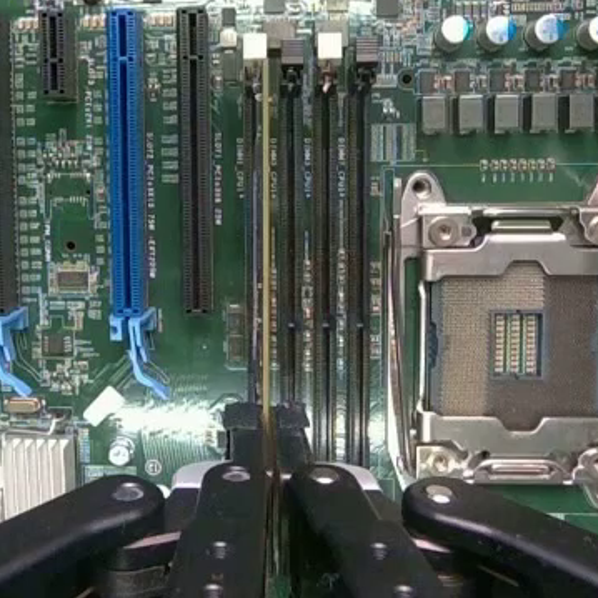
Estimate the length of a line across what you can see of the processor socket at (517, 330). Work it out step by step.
True span: about 8.3 cm
Opposite edges: (517, 204), (519, 483)
Span in pixels = sqrt((519 - 517)^2 + (483 - 204)^2) = 279 px
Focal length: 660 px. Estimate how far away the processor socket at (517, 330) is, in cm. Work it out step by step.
Depth = focal length * true span / span in pixels = 660 * 8.3 / 279 = 19.6 cm
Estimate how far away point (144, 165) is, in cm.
20.0
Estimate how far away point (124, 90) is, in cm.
19.4
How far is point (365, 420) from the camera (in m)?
0.20
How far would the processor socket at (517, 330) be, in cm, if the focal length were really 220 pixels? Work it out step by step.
Depth = focal length * true span / span in pixels = 220 * 8.3 / 279 = 6.5 cm
